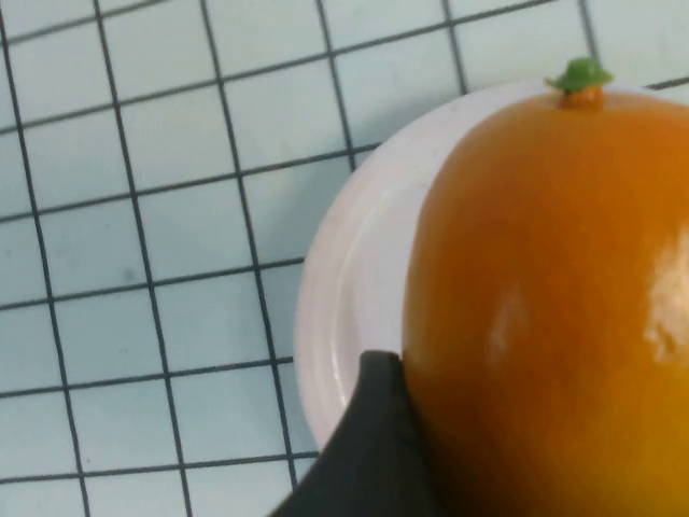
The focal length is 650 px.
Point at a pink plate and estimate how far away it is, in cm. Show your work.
Pixel: (345, 270)
Endpoints: (299, 391), (475, 92)
Size in pixels = √((475 − 299)² + (391 − 92)²) = 347 px
Actual size ≈ 12.7 cm
Distance from the camera = focal length × actual size / size in pixels = 650 × 12.7 / 347 = 23.8 cm
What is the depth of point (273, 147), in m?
0.269
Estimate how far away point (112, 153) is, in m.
0.286
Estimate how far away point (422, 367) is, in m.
0.089
